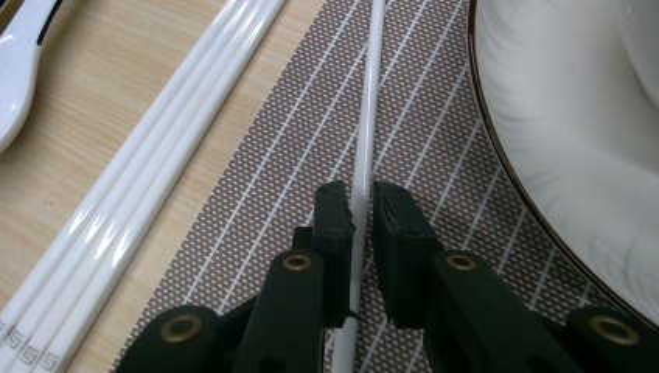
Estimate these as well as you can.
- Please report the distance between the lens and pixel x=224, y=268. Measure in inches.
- 4.7 inches.
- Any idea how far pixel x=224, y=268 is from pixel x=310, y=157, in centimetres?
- 5.0 centimetres.
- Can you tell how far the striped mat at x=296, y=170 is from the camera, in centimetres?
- 12.4 centimetres.
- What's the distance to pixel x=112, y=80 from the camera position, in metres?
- 0.143 metres.
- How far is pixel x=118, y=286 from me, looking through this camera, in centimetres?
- 12.2 centimetres.
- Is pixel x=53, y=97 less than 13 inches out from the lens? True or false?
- True.
